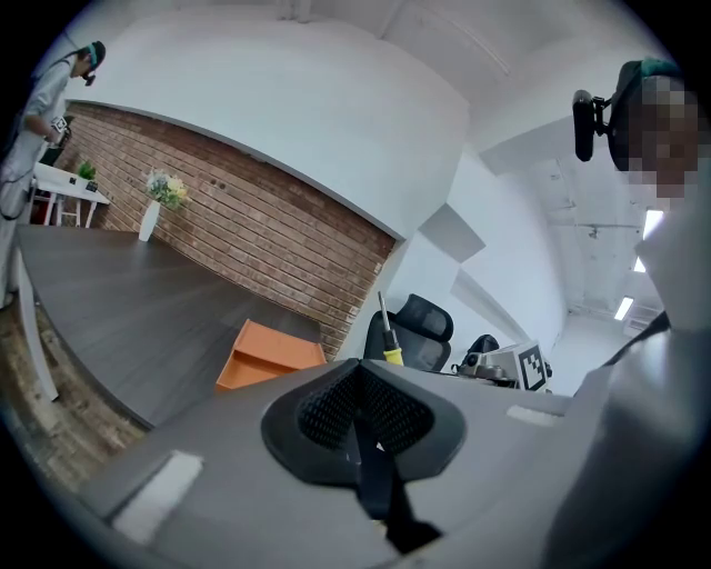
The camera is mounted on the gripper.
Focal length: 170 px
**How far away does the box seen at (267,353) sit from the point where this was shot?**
367mm

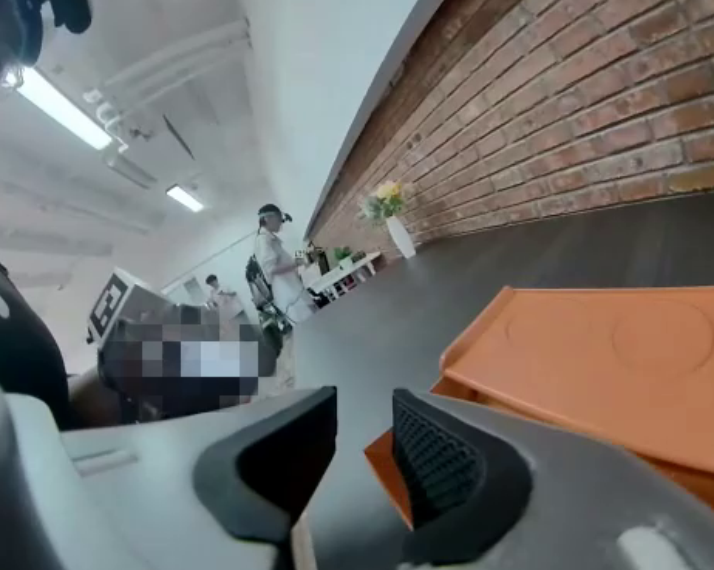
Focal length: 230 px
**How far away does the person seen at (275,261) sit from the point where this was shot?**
1658mm

